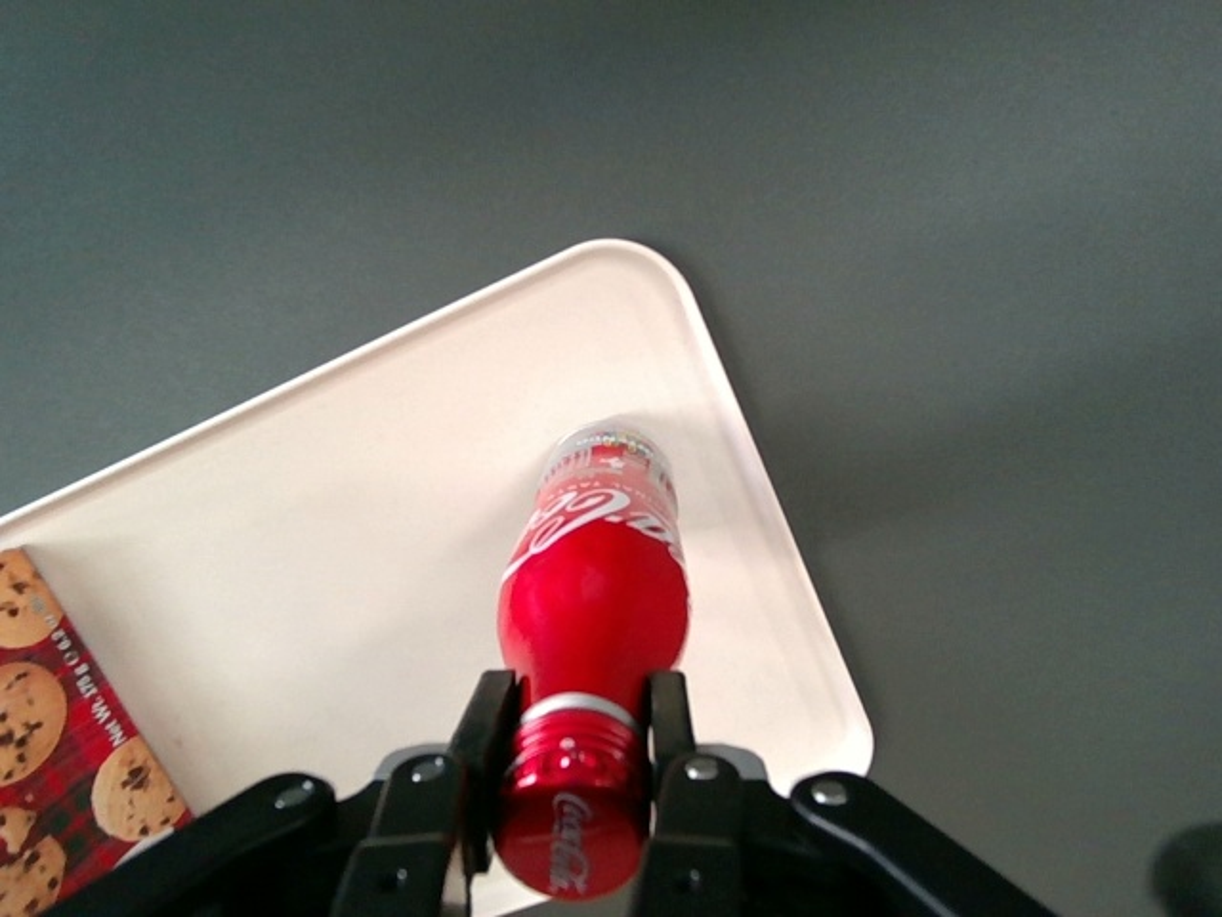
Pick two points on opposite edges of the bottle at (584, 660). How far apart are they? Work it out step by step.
True span ≈ 3.7 cm
Endpoints: (504, 659), (675, 662)
Apparent span = sqrt((675 - 504)^2 + (662 - 659)^2) = 171 px
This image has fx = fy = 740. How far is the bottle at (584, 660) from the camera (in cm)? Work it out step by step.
Distance = focal length * true span / apparent span = 740 * 3.7 / 171 = 16.0 cm
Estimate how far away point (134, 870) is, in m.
0.090
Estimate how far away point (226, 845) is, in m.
0.094
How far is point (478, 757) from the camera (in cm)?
12.1
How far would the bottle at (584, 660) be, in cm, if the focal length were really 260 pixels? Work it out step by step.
Distance = focal length * true span / apparent span = 260 * 3.7 / 171 = 5.6 cm
